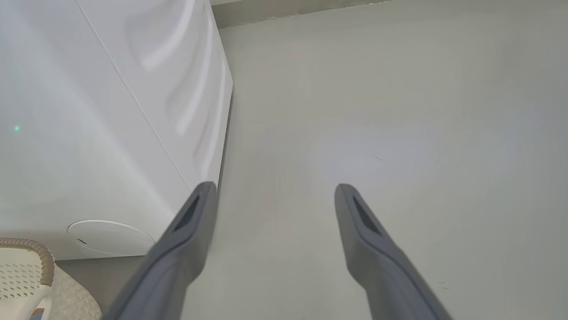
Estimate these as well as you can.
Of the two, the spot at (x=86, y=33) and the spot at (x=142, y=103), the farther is the spot at (x=142, y=103).
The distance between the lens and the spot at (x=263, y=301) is 36.1 centimeters.
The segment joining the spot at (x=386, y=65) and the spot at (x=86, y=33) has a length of 56.4 centimeters.
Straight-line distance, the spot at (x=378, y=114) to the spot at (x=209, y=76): 30.3 centimeters.
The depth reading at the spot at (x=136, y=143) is 26.0 centimeters.
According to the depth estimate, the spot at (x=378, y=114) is 53.7 centimeters from the camera.
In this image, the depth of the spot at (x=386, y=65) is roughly 62.5 centimeters.
